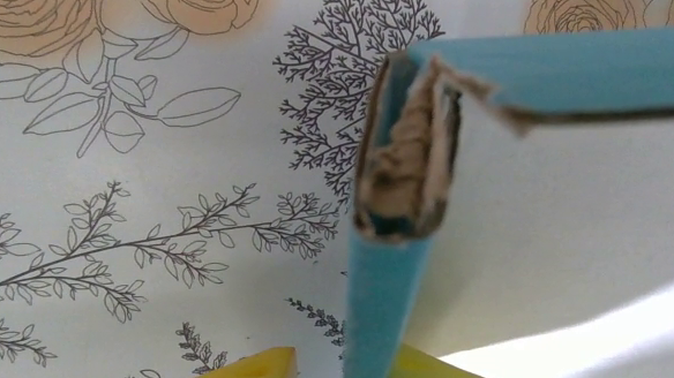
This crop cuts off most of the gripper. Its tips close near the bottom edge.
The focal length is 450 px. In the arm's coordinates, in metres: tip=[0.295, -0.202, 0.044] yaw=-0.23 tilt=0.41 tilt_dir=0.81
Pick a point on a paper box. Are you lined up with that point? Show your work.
Paper box: pixel (381, 308)
Spot straight below the gripper: (307, 318)
Error right in the image ≈ 0.020 m
Error up in the image ≈ 0.002 m
Image right, in the arm's axes = (cos(yaw), sin(yaw)) = (cos(-0.23), sin(-0.23)) = (0.974, -0.228)
Image up, in the arm's axes = (-sin(yaw), cos(yaw)) = (0.228, 0.974)
Move = error right × image right + error up × image up = 0.020 × (0.974, -0.228) + 0.002 × (0.228, 0.974) = (0.020, -0.003) m
Goal = tip + move = (0.295, -0.202) + (0.020, -0.003) = (0.315, -0.205) m
Length of the move = √(0.020² + (-0.003)²) = 0.02022 m
Lined up (within 0.02 m)? 0.02022 ≥ 0.02, so no
